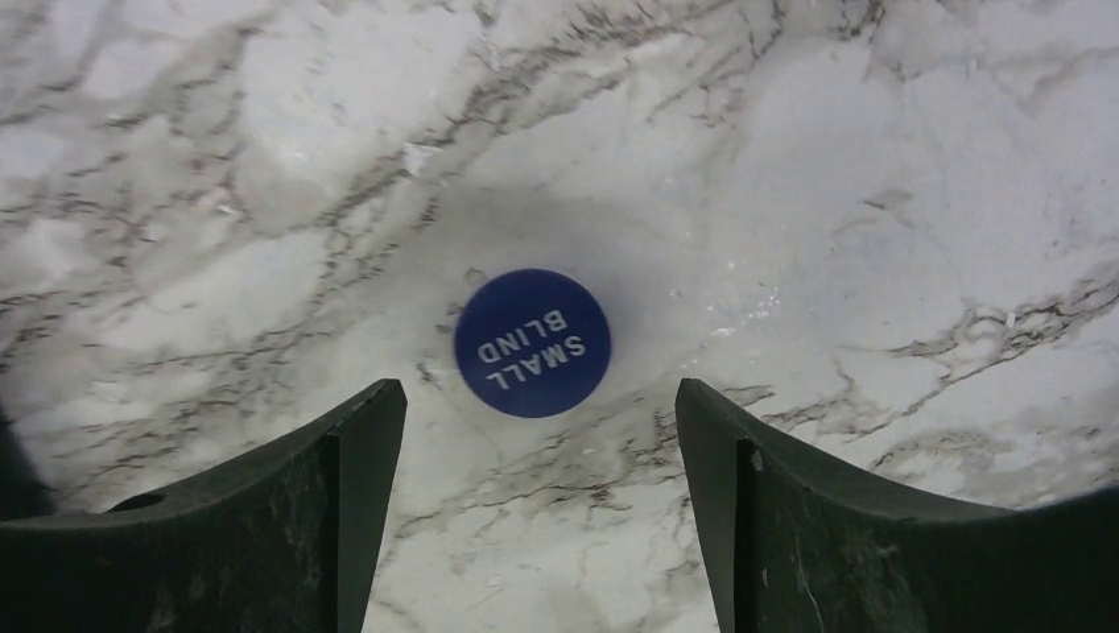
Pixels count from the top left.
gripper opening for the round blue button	4.7 cm
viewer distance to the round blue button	17.2 cm
